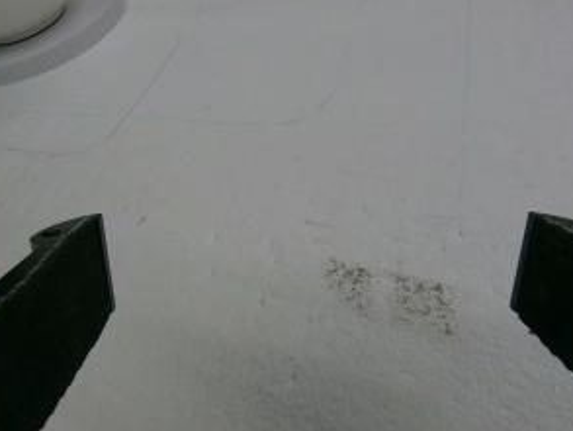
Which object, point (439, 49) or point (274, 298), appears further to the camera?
point (439, 49)

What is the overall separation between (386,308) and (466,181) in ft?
0.24

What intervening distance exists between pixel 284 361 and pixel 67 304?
0.328 ft

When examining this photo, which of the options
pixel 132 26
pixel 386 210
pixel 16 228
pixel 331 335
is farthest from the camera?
pixel 132 26

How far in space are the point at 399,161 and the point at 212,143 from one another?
10.3 cm

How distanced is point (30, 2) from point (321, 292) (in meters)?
0.31

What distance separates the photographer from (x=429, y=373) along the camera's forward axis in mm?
150

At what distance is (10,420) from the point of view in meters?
0.06

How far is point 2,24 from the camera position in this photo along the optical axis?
0.31m

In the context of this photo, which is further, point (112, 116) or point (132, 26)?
point (132, 26)

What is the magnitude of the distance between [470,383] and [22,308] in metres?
0.14

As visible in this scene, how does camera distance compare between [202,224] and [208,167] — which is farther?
[208,167]

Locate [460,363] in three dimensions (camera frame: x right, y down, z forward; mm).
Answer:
(60, 51, 150)

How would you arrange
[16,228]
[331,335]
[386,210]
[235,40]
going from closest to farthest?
[331,335] → [386,210] → [16,228] → [235,40]

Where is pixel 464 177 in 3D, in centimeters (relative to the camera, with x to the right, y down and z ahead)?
(8.1, -1.8, 19.9)

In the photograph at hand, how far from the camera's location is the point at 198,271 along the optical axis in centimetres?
19.0

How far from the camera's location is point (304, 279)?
17.9 centimetres

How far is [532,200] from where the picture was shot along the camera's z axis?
18.6cm

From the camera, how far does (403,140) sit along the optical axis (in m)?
0.22

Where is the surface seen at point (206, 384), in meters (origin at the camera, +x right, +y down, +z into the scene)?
(-0.030, 0.064, 0.158)

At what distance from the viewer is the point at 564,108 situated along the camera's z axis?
21.5 cm

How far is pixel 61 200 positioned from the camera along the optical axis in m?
0.23

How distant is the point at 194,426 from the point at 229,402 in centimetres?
1.5
